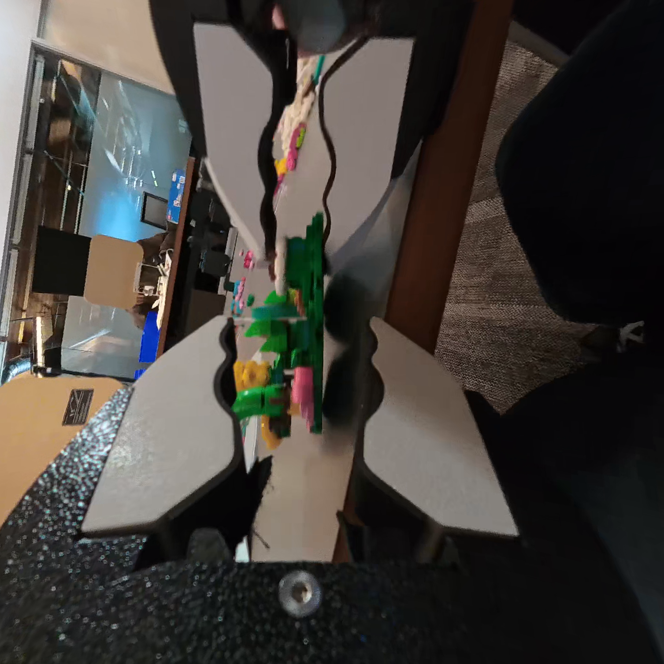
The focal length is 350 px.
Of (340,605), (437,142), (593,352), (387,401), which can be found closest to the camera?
(340,605)

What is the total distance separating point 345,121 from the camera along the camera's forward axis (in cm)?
12.7

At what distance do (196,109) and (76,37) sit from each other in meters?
4.83

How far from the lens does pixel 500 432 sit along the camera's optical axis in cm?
8.3

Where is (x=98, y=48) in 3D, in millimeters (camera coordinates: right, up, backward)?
(-2303, 2774, -3368)

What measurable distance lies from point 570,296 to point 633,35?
0.612 feet

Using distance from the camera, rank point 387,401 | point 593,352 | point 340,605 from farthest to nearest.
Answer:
1. point 593,352
2. point 387,401
3. point 340,605

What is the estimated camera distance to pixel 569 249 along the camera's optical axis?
1.023ft

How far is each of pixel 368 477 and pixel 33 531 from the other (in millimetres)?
60

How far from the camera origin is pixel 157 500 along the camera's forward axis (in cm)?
6.1

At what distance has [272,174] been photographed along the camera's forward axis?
14.7 cm

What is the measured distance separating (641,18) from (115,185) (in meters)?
4.39

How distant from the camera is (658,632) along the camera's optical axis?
6.70 inches

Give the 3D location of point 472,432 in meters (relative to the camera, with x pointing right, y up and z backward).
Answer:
(0.031, -0.023, -0.083)

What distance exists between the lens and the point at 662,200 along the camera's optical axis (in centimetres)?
23.7

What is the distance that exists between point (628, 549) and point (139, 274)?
1.96 metres

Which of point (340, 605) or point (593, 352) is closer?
point (340, 605)

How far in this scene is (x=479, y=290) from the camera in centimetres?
107.6

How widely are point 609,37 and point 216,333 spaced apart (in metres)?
0.32

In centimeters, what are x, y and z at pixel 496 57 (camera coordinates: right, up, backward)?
(7.1, 12.1, -17.2)

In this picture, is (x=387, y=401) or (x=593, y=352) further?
(x=593, y=352)

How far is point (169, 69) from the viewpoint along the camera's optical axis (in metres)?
0.12
